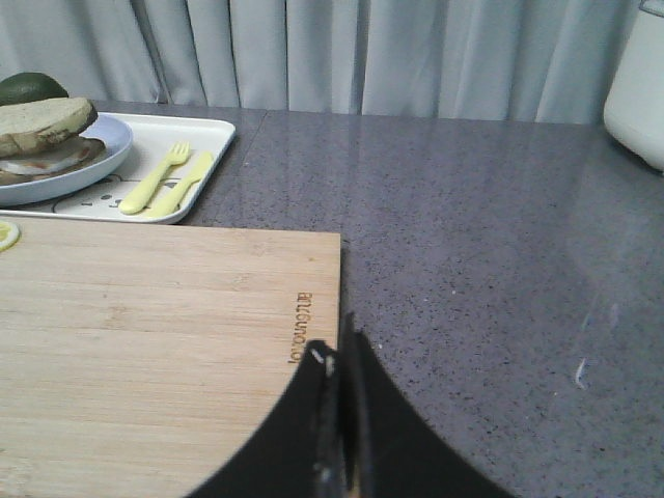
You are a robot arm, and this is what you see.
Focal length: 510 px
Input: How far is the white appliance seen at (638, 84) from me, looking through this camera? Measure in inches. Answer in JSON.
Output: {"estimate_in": 22.6}
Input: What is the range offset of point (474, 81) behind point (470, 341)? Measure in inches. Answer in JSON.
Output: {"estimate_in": 14.6}
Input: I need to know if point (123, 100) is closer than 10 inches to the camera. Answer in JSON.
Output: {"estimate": false}
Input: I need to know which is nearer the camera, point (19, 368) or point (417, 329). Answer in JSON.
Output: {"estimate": "point (19, 368)"}
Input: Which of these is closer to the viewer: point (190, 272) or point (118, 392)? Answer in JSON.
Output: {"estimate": "point (118, 392)"}
